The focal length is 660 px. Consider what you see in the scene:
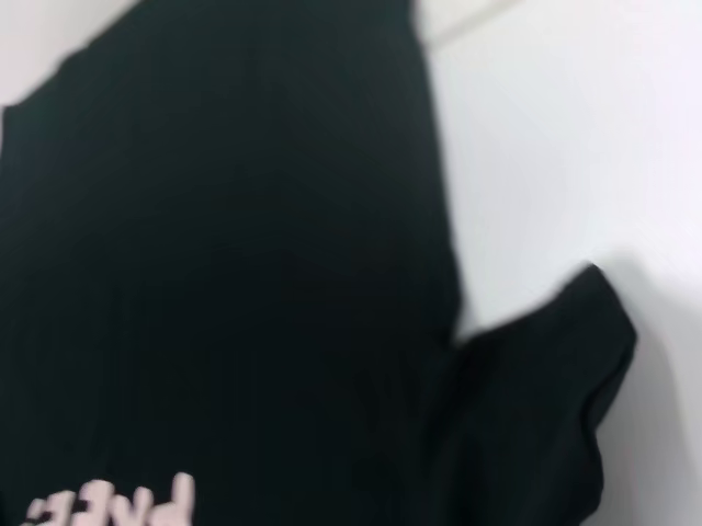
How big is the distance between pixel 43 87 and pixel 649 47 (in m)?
0.669

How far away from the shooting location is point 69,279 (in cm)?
56.4

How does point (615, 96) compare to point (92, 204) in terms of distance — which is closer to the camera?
point (615, 96)

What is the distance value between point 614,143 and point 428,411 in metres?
0.150

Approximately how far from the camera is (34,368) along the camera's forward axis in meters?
0.546

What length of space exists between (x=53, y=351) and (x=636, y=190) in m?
0.454

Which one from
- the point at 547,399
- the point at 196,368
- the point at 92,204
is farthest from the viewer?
the point at 92,204

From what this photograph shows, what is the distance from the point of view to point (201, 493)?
15.04 inches

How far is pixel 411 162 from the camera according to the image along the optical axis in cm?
37.5

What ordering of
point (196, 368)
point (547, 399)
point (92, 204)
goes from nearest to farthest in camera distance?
point (547, 399)
point (196, 368)
point (92, 204)

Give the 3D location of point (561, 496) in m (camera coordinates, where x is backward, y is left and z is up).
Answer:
(-0.262, -0.080, -0.091)

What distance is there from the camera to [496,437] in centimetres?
28.8

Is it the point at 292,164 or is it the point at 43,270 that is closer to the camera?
the point at 292,164

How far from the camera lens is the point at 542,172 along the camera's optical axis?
0.321 meters

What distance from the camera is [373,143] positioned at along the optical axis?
1.309 ft

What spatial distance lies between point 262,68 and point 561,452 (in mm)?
354

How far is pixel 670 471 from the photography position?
0.245m

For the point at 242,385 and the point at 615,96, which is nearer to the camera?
the point at 615,96

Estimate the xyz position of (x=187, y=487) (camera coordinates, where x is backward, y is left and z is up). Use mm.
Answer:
(-391, 99, -130)

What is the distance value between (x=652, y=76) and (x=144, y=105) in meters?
0.437

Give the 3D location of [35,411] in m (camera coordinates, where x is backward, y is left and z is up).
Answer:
(-0.520, 0.249, -0.114)

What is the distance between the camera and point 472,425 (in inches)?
11.65

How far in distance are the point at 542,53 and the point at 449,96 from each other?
5.5cm
